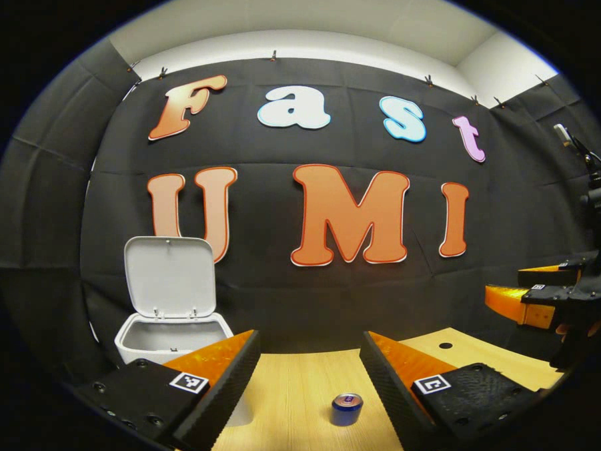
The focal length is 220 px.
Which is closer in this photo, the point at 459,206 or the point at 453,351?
the point at 453,351

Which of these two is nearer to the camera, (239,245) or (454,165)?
(239,245)

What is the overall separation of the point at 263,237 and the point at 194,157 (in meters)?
0.388

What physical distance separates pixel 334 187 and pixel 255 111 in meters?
0.426

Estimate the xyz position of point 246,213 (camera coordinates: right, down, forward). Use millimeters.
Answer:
(-156, -39, 601)

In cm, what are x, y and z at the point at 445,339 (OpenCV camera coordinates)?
(59.8, 53.3, 60.9)

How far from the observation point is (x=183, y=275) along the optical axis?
42.2 centimetres

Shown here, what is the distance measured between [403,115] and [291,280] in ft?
2.655

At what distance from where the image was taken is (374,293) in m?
0.651

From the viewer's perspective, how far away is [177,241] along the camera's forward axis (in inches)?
16.21

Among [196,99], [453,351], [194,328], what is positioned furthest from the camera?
[196,99]

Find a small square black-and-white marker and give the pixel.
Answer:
(188, 381)

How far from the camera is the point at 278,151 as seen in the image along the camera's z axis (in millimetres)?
627

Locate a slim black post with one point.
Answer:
(599,215)

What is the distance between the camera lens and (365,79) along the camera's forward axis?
685 millimetres

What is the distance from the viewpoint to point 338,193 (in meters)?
0.617

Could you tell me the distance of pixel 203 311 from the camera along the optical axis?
0.442 meters

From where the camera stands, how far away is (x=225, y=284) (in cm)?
59.9

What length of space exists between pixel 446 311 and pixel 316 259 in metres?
0.663
